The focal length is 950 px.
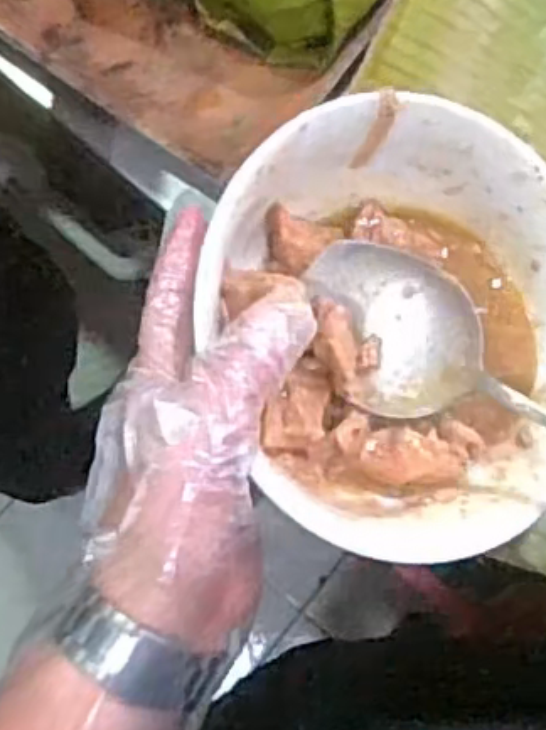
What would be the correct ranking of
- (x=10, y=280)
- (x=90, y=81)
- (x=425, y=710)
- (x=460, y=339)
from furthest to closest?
1. (x=10, y=280)
2. (x=425, y=710)
3. (x=90, y=81)
4. (x=460, y=339)

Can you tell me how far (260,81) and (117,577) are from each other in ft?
1.00

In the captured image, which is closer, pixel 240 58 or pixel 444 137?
pixel 444 137

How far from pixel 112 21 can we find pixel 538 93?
23.8cm

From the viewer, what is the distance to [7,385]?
0.81 meters

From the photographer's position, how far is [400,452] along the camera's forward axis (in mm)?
372

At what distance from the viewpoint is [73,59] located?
0.51 m

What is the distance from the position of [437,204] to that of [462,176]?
1.9cm

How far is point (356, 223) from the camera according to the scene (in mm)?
396

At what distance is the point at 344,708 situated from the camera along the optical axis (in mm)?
706

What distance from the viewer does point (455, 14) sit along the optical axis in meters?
0.49

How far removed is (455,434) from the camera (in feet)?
1.25

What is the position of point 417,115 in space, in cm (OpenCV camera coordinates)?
(5.6, -9.7, 36.2)

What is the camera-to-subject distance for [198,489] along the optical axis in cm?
29.8

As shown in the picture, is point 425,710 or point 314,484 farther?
point 425,710

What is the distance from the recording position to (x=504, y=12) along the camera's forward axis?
1.597 feet

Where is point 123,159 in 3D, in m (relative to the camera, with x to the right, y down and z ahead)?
(-0.080, -0.111, 0.516)

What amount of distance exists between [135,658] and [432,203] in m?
0.22

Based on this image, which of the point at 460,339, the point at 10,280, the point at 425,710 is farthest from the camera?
the point at 10,280

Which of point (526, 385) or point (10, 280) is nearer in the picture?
point (526, 385)

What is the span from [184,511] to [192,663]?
0.06 metres

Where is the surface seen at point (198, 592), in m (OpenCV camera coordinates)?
(-0.023, 0.071, 0.311)

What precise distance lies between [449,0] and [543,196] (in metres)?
0.17
